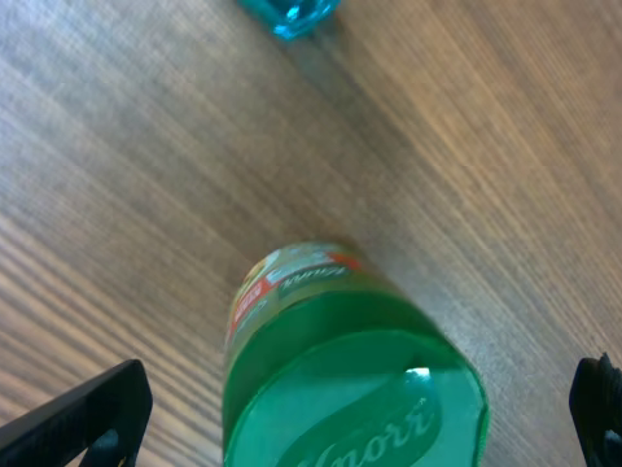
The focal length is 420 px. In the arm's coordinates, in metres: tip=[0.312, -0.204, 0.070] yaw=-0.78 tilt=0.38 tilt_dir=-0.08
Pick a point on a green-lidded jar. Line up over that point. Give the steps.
Green-lidded jar: at (354, 393)
Spot straight below the gripper: (357, 383)
Offset right in the picture ≈ -0.002 m
Offset up in the picture ≈ -0.001 m
Picture right, in the arm's axes = (cos(yaw), sin(yaw)) = (cos(-0.78), sin(-0.78)) = (0.711, -0.703)
Picture up, in the arm's axes = (-sin(yaw), cos(yaw)) = (0.703, 0.711)
Move = offset right * picture right + offset up * picture up = -0.002 * (0.711, -0.703) + (-0.001) * (0.703, 0.711) = (-0.002, 0.001) m
Goal = tip + move = (0.312, -0.204) + (-0.002, 0.001) = (0.310, -0.203) m
Distance to move = sqrt((-0.002)^2 + 0.001^2) = 0.002 m
Already lined up (within 0.02 m)? 0.002 < 0.02, so yes
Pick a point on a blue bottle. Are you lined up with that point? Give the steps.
Blue bottle: at (299, 21)
Spot straight below the gripper: (357, 383)
Offset right in the picture ≈ 0.000 m
Offset up in the picture ≈ 0.093 m
Picture right, in the arm's axes = (cos(yaw), sin(yaw)) = (cos(-0.78), sin(-0.78)) = (0.711, -0.703)
Picture up, in the arm's axes = (-sin(yaw), cos(yaw)) = (0.703, 0.711)
Move = offset right * picture right + offset up * picture up = 0.000 * (0.711, -0.703) + 0.093 * (0.703, 0.711) = (0.065, 0.066) m
Goal = tip + move = (0.312, -0.204) + (0.065, 0.066) = (0.377, -0.138) m
Distance to move = sqrt(0.065^2 + 0.066^2) = 0.093 m
Lined up (within 0.02 m)? 0.093 >= 0.02, so no
